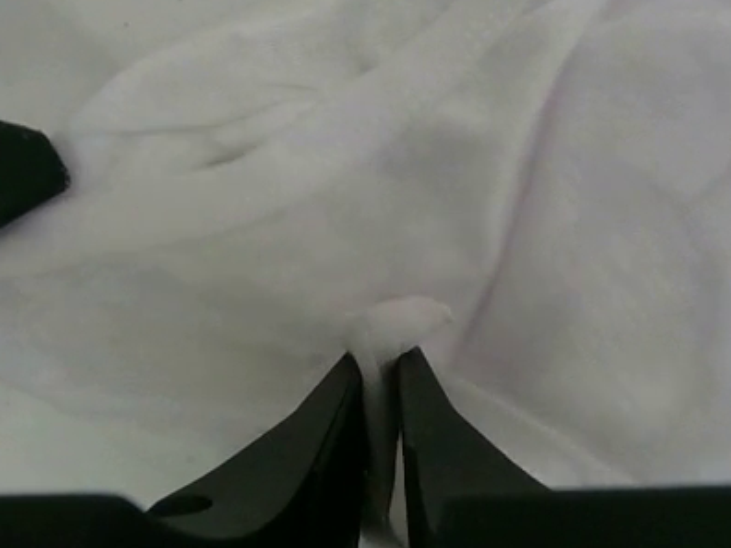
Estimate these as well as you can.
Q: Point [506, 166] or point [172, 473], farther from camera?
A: point [172, 473]
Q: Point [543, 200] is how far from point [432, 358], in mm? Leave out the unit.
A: 40
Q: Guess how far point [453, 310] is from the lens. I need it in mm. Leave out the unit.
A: 153
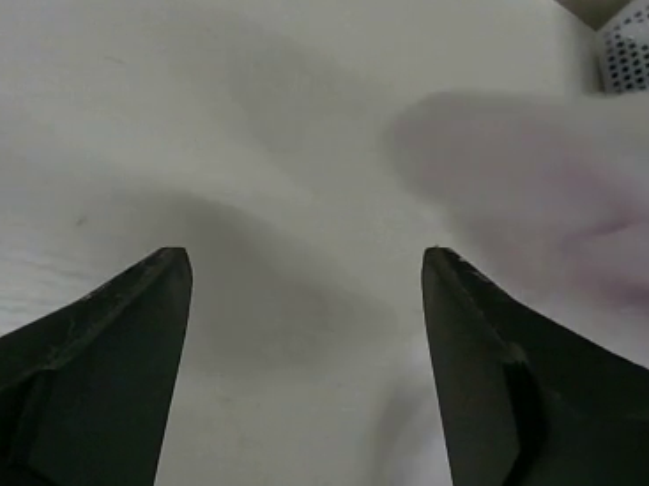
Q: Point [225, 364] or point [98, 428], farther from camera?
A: point [225, 364]
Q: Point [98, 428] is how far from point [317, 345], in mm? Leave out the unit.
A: 292
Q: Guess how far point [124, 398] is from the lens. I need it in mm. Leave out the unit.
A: 109
